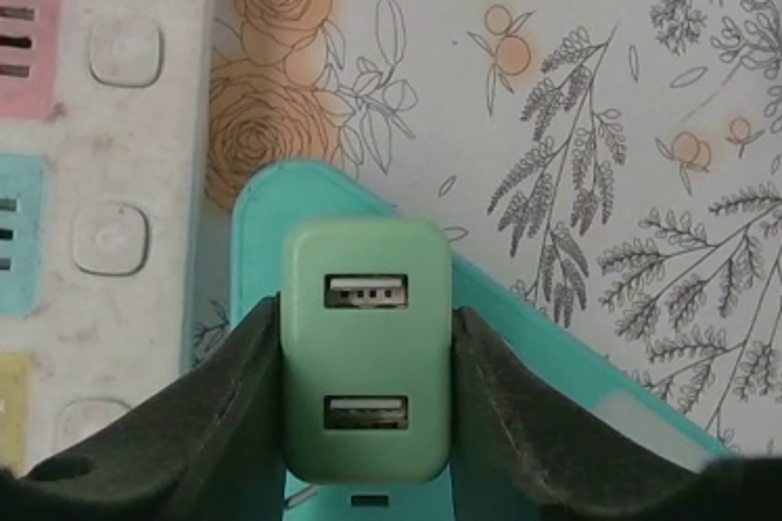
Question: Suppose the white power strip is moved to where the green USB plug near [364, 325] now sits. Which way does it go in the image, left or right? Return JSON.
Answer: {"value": "right"}

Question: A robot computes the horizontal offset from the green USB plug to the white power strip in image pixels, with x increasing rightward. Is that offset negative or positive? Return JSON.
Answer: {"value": "negative"}

